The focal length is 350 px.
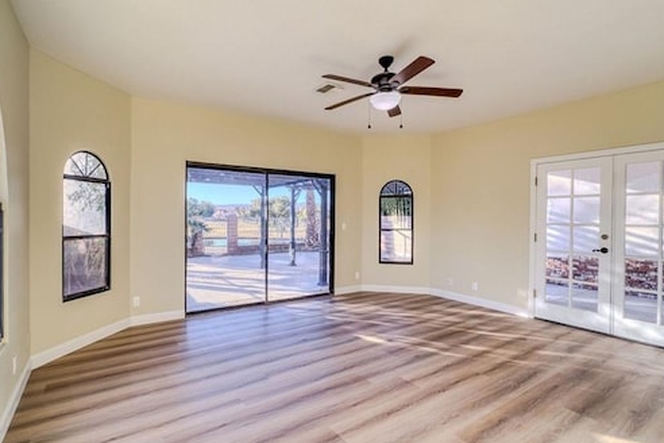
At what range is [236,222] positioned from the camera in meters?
5.86

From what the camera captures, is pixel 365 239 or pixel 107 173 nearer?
pixel 107 173

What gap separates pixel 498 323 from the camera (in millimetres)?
4785

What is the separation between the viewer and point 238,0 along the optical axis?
239 centimetres

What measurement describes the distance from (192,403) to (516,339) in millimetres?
3539

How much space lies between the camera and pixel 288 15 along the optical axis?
2578mm

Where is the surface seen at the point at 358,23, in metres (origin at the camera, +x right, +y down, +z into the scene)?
(0.19, -1.52, 2.70)

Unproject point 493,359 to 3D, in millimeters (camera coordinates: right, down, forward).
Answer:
(1568, 1360, 3541)

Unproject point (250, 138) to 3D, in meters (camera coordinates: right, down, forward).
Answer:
(-1.27, -1.27, 5.27)

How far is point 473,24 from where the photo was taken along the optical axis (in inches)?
109

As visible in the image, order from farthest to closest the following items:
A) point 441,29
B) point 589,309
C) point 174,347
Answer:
point 589,309, point 174,347, point 441,29

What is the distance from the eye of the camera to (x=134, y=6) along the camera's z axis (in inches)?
95.7

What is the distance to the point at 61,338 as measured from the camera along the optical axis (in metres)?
3.33

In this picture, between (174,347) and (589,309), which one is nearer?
(174,347)

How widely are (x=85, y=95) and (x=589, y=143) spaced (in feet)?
19.3

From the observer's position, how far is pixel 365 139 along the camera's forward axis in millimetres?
6576

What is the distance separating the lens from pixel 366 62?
3.35 metres

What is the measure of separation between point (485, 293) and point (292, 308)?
304cm

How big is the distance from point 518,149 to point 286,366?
441cm

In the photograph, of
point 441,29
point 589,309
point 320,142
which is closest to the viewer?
point 441,29

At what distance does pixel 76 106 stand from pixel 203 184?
6.53 feet

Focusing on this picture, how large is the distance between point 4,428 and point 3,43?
99.3 inches

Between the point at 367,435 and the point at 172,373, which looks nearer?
the point at 367,435
